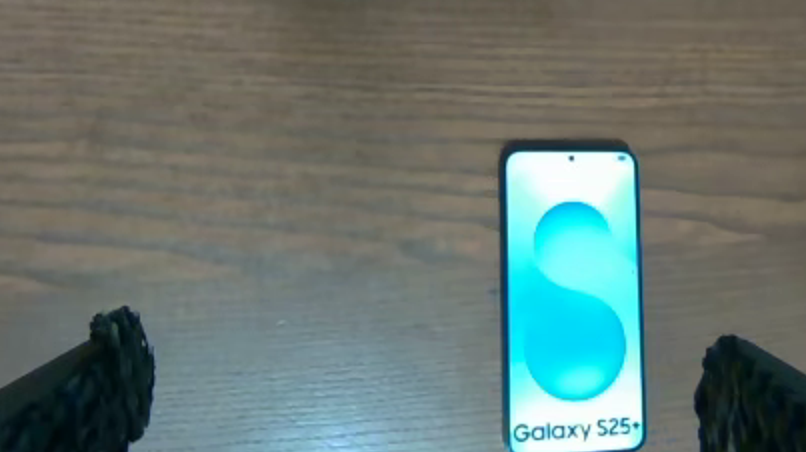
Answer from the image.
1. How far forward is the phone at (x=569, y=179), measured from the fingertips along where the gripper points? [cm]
Something like 23.0 centimeters.
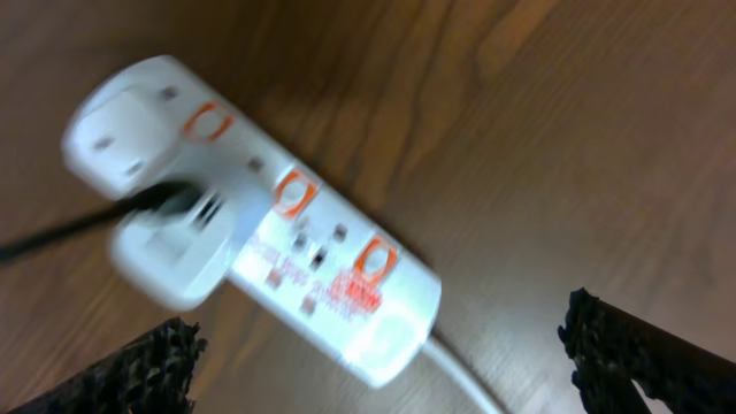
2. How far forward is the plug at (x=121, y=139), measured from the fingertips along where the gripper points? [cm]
Something like 10.0 centimeters.
